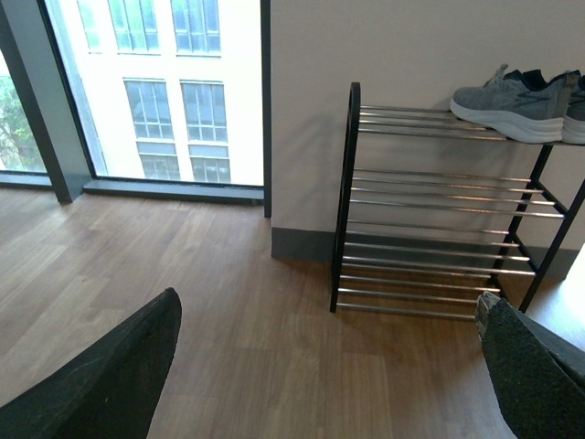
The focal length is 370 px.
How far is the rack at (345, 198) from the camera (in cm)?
78.4
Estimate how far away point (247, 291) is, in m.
0.93
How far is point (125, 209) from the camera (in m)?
1.32
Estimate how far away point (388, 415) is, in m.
0.68
